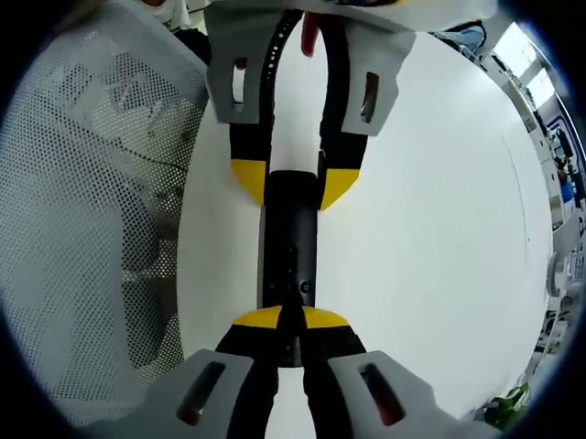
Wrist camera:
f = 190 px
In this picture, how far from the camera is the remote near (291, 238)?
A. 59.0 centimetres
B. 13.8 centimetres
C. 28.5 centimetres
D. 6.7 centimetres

B.

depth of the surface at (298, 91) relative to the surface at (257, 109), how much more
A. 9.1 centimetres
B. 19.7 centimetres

A.

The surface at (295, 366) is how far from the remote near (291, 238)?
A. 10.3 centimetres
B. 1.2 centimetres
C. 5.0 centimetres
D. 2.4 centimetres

A.

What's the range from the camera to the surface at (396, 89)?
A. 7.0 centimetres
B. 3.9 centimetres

A.

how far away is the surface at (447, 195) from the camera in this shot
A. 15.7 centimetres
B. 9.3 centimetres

A.

